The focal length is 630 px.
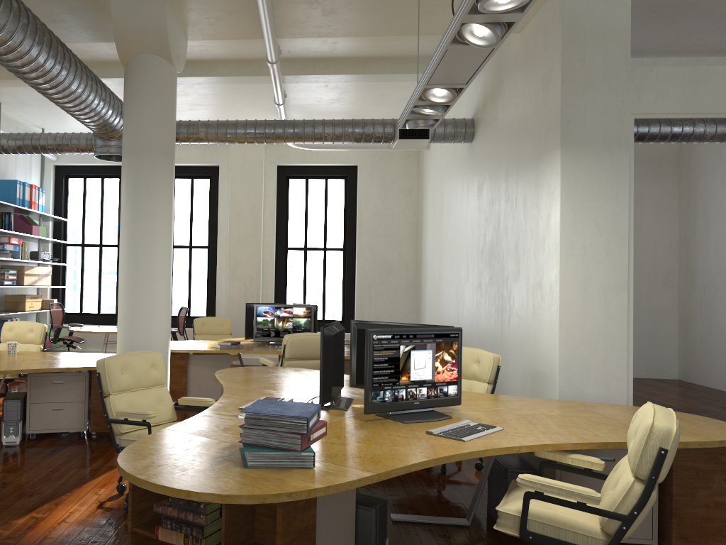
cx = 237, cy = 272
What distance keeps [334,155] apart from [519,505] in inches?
393

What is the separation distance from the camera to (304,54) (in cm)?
788

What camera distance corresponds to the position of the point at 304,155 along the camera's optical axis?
40.7ft

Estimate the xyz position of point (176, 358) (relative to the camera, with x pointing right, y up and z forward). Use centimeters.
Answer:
(-76, -105, 776)

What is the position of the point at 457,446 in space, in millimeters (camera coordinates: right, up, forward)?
(1120, -885, 3198)

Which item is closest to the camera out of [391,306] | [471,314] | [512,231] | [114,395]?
[114,395]

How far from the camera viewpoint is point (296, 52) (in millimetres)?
7793

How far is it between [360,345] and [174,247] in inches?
342

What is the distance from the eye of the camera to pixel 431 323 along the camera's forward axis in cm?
1063

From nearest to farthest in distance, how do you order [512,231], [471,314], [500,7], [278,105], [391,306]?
[500,7]
[512,231]
[471,314]
[278,105]
[391,306]

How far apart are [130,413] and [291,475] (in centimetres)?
181

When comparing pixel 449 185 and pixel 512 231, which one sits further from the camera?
pixel 449 185

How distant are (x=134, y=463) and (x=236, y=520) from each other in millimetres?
508

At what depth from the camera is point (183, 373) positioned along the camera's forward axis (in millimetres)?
7790

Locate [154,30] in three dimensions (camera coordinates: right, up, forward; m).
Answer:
(-0.76, 2.23, 5.80)

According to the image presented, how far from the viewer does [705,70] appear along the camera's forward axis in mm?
5139

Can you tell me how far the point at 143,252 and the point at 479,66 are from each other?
3338mm

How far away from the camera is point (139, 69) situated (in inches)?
235

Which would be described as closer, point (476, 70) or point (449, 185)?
point (476, 70)

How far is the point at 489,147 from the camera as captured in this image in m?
7.36

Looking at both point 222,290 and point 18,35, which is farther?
point 222,290

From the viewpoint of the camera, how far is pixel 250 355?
12.2m

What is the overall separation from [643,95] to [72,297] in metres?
15.7
